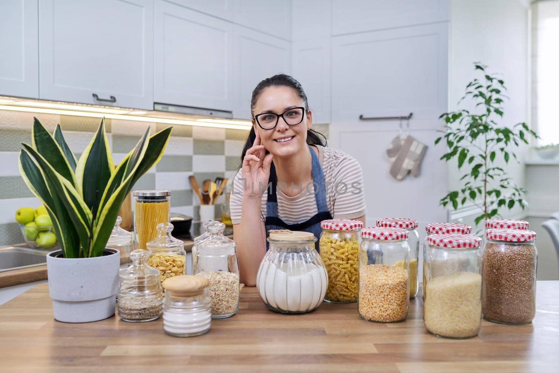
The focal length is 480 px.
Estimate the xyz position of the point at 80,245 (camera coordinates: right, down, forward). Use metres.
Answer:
(-0.43, 0.13, 1.03)

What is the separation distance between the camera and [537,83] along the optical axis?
162 inches

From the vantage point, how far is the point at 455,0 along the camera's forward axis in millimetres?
2834

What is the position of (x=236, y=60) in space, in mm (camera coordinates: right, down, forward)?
(-255, -750, 2838)

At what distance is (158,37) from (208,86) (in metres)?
0.39

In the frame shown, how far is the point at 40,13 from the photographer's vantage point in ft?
6.39

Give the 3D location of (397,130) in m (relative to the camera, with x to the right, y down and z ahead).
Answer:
(0.73, -0.35, 2.97)

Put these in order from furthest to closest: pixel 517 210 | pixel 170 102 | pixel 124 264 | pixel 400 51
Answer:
pixel 517 210, pixel 400 51, pixel 170 102, pixel 124 264

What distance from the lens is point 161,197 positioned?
1.19m

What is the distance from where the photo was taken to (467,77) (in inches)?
121

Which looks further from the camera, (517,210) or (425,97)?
(517,210)

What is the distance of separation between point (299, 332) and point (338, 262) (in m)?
0.22

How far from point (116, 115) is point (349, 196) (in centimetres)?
153

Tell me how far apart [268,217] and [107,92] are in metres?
1.06

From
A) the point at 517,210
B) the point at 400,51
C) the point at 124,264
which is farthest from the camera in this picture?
the point at 517,210

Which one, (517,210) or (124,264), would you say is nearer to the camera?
(124,264)

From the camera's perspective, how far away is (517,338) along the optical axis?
903mm

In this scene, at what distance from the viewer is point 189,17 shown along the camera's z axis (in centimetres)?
257

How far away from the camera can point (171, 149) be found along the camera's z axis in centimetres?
294

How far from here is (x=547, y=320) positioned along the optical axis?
1002mm

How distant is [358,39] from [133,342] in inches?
104

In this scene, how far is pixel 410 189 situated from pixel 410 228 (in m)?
1.91

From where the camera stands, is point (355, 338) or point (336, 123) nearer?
point (355, 338)
